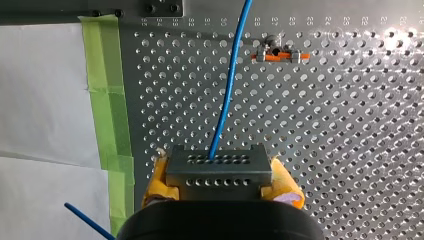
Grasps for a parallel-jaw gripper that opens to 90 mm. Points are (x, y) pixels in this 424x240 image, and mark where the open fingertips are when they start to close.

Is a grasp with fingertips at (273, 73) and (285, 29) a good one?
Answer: Yes

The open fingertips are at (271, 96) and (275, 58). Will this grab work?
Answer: No

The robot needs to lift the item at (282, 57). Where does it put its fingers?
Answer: [[276, 72], [279, 31]]

